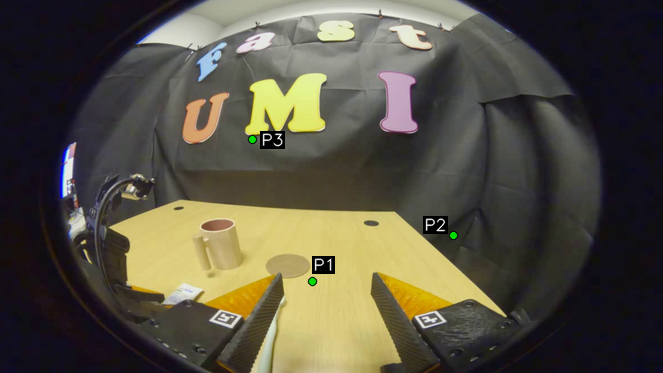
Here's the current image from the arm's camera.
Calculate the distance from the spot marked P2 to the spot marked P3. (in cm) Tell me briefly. Around 109.1cm, point to point.
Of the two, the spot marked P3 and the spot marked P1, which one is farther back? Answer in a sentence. The spot marked P3, it's more distant.
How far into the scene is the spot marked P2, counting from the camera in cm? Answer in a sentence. Its depth is about 69.9cm.
